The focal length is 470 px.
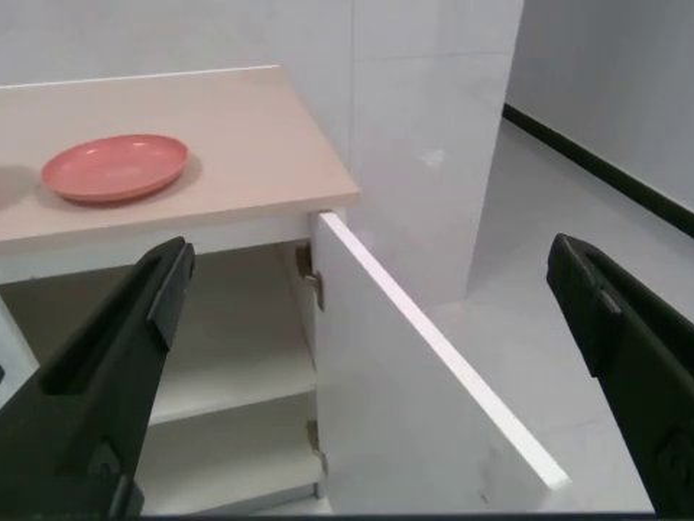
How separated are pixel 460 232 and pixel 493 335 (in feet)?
1.073

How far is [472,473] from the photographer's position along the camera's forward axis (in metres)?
0.373

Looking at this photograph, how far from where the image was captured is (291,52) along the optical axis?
40.02 inches

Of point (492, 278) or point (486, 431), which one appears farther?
point (492, 278)

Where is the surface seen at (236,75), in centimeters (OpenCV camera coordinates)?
(-22.8, -37.6, 95.8)

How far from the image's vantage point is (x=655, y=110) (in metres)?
1.702

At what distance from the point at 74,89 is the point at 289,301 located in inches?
23.04

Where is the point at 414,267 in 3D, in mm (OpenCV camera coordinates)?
(208, 22, 1498)

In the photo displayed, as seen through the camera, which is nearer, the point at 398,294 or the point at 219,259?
the point at 398,294

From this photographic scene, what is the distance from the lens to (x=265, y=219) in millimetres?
553

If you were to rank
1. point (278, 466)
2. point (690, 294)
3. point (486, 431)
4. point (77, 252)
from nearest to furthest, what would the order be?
point (486, 431) → point (77, 252) → point (278, 466) → point (690, 294)

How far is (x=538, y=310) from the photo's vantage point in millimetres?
1473

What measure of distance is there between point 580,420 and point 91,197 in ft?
3.958

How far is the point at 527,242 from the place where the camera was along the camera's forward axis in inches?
67.46

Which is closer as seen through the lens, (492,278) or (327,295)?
(327,295)

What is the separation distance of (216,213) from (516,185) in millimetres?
1699

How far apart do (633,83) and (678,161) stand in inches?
13.24

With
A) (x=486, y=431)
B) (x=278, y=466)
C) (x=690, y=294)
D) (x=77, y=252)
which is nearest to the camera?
(x=486, y=431)

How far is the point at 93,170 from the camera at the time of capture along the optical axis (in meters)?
0.592

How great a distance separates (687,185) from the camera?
166.2cm

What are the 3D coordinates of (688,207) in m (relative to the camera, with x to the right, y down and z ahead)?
(1.203, -0.186, 1.675)

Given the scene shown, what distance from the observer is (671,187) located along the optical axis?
5.631 feet

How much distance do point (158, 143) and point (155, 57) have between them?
0.443 m
